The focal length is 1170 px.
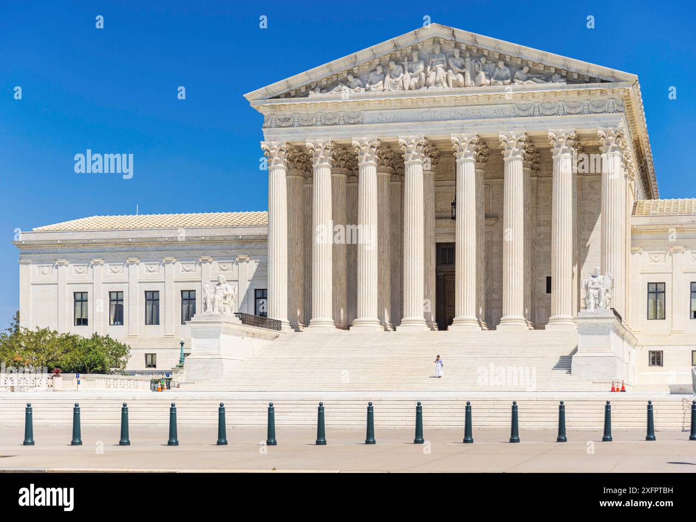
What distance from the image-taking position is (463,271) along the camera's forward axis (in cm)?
6501

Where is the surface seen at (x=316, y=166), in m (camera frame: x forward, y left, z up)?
(67.37, 1.81, 5.46)

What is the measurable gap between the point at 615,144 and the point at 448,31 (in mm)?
11089

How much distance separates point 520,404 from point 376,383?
15736 millimetres

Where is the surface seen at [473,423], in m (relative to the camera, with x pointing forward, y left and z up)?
(38.82, -4.17, -5.39)

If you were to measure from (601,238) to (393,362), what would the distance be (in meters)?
14.2

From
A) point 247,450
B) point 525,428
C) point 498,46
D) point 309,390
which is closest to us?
point 247,450

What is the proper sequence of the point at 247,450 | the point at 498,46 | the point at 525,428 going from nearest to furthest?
the point at 247,450 < the point at 525,428 < the point at 498,46

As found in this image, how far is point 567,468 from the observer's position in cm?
2295

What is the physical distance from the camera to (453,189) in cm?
7251

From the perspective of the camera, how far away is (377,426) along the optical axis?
39252 millimetres

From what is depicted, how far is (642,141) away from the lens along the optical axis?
2866 inches

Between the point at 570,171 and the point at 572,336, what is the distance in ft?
31.3

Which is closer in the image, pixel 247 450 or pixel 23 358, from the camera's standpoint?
pixel 247 450

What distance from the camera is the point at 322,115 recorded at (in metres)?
67.4

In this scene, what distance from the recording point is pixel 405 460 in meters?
25.4

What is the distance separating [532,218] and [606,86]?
10.1 meters

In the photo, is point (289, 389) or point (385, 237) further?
point (385, 237)

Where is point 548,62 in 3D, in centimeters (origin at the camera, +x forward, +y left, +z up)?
(6318, -1082, 1072)

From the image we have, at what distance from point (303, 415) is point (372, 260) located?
27.0 meters

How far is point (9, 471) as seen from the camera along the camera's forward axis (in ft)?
72.2

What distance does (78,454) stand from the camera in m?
27.8
